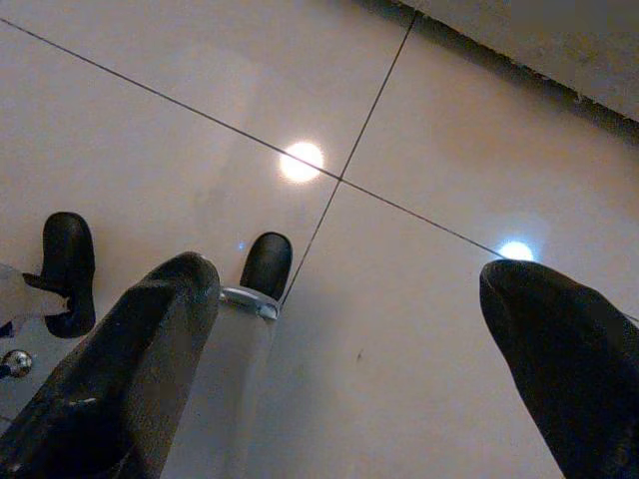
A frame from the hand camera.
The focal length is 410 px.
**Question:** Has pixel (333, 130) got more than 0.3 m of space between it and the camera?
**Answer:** yes

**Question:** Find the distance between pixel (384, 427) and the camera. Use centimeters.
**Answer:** 63.5 cm, roughly.

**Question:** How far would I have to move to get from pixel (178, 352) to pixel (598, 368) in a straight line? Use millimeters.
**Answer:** My estimate is 72 mm.

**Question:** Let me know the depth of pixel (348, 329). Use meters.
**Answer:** 0.634 m.

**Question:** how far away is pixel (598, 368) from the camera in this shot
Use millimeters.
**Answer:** That's 64 mm.

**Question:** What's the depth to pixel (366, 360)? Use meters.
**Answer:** Estimated at 0.634 m.

